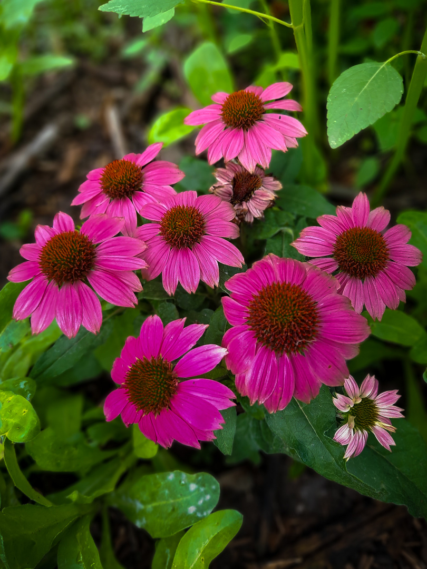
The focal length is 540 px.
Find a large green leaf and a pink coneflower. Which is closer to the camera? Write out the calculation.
Large green leaf: pixel (167, 501), depth ≈ 42.2 cm
Pink coneflower: pixel (288, 331), depth ≈ 33.2 cm
Depths: 33.2 < 42.2
Answer: pink coneflower
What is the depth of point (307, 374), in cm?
33.7
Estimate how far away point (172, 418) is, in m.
0.351
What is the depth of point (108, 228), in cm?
38.2
